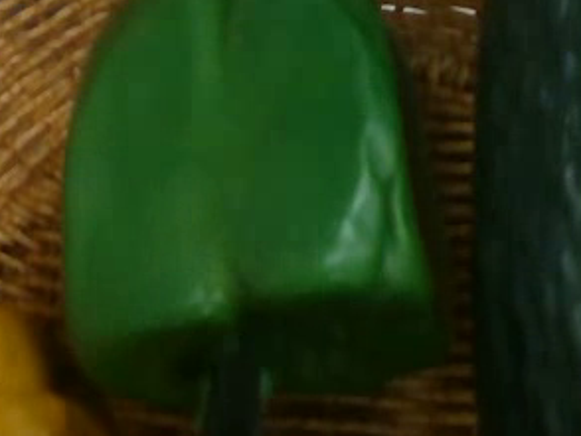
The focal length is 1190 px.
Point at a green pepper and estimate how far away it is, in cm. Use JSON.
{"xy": [249, 212], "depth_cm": 19.2}
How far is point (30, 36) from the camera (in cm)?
26.2
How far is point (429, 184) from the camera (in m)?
0.205
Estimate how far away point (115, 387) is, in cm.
20.3
